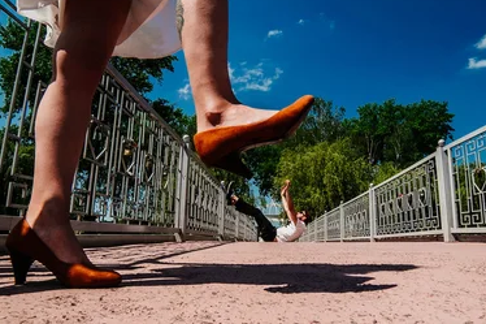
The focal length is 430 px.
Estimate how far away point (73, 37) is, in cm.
100.3
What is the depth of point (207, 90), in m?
0.884
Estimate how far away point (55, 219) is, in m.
0.905
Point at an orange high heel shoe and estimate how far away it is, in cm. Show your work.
Pixel: (250, 135)
Endpoints: (200, 156), (313, 103)
Span in the image = √((313 − 200)² + (156 − 103)²) = 125 px
Real span ≈ 24.0 cm
Distance from the camera = focal length × real span / span in the image = 430 × 24.0 / 125 = 82.6 cm
